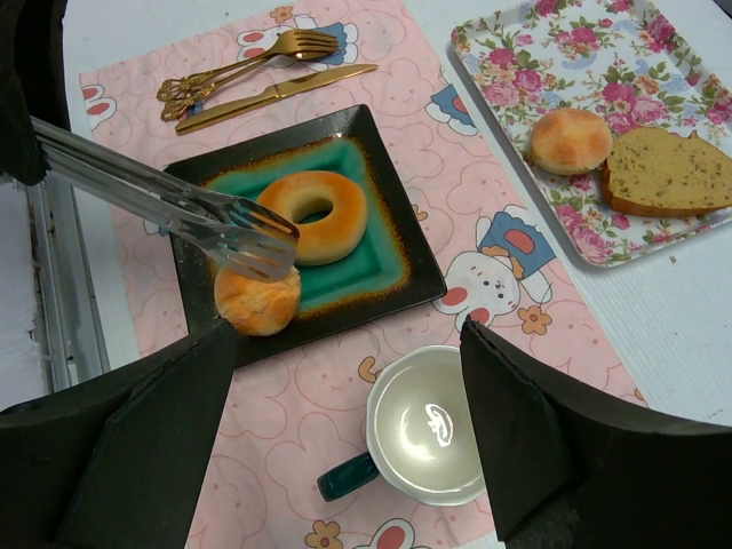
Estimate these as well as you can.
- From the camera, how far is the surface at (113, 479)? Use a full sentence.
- Looking through the camera, the surface at (113, 479) is about 7.6 cm away.
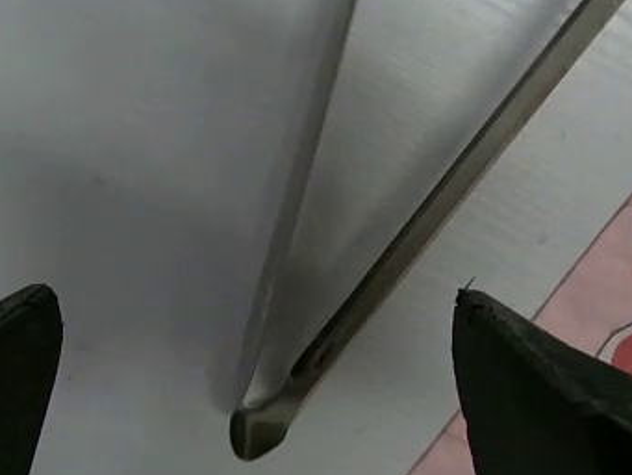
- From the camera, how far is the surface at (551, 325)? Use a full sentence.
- Looking through the camera, the surface at (551, 325) is about 22.1 cm away.
